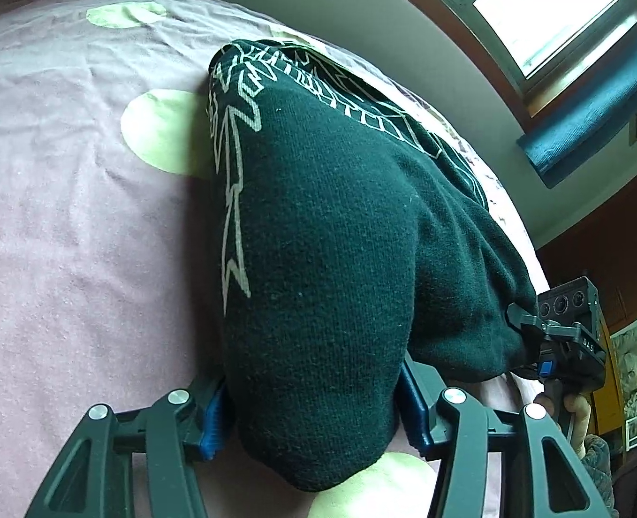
Question: Can you tell how far pixel (195, 39) is from the camera?
Answer: 22.3 cm

Question: Of pixel (168, 185) and pixel (482, 109), which has the smaller depth?
Answer: Pixel (168, 185)

Question: Where in the image can you see a dark green knitted sweater?
Answer: (319, 247)

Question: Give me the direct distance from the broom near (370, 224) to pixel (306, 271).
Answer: No broom in view

